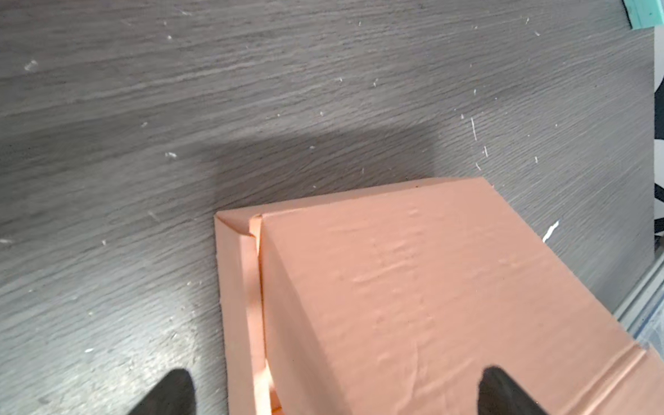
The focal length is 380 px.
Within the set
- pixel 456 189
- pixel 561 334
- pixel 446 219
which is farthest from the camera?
pixel 456 189

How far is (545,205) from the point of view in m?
0.343

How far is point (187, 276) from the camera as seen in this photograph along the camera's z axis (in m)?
0.168

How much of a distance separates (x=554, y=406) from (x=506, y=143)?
0.208 meters

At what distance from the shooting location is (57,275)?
141 millimetres

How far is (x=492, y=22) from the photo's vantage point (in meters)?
0.267

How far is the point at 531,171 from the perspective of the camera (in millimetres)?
322

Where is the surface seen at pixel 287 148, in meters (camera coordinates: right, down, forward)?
(-0.022, -0.028, 0.187)

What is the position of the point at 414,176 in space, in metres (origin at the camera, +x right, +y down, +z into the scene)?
(0.053, -0.020, 0.242)

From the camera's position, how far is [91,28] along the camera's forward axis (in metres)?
0.134

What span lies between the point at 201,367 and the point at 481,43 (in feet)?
0.846

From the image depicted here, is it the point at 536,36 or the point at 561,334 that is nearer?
the point at 561,334

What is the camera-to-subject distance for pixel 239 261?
0.142 metres

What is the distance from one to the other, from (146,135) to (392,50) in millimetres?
142

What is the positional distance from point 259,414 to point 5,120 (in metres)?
0.134

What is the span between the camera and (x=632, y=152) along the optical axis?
44.9cm

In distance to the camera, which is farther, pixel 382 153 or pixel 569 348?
pixel 382 153

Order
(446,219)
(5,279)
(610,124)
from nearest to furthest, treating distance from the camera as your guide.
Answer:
(5,279), (446,219), (610,124)

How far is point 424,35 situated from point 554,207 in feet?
0.718

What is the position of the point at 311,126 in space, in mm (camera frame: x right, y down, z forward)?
(-10, -40, 193)

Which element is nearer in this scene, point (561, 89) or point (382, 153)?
point (382, 153)

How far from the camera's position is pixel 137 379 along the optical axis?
0.163 m

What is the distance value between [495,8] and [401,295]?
0.753 ft
